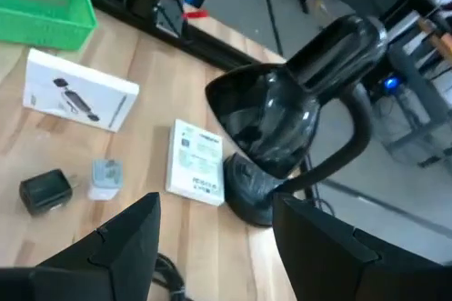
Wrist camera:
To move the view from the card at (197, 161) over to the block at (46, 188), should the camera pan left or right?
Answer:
left
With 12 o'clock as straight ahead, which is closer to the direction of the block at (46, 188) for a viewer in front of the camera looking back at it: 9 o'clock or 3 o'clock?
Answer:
3 o'clock
